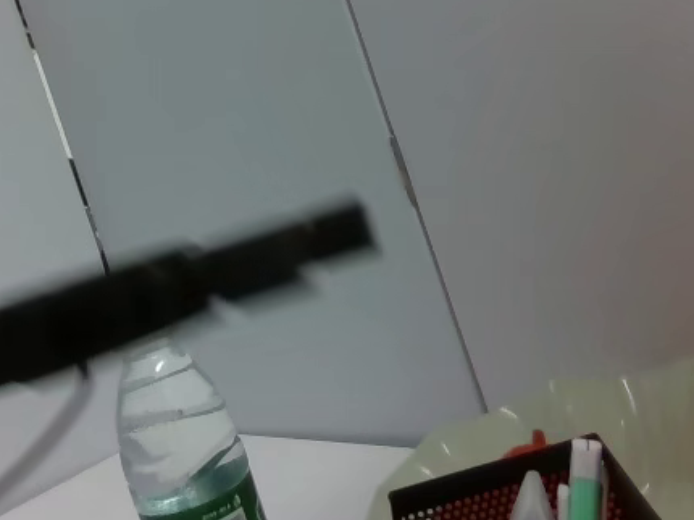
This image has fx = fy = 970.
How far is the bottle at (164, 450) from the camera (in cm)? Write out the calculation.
True size ≈ 5.9 cm
Edges: (121, 464), (237, 429)
Size in the image = √((237 - 121)² + (464 - 429)²) = 121 px
Depth = focal length × true size / size in the image = 970 × 5.9 / 121 = 47.3 cm
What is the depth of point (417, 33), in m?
0.585
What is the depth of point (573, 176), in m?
0.533
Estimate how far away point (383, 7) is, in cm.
59.9
